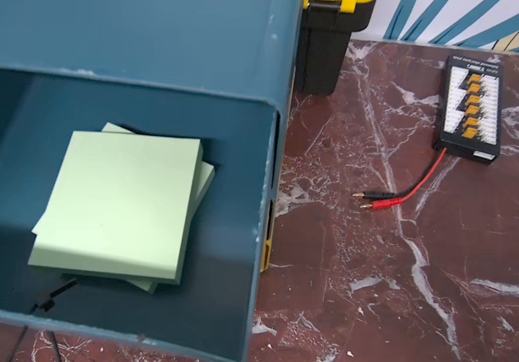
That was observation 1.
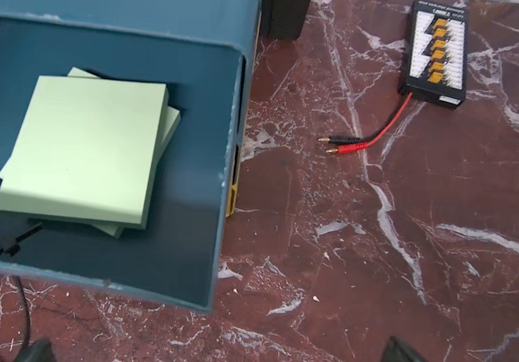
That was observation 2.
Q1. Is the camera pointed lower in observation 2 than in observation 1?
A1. Yes

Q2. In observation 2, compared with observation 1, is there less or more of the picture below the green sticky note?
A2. More

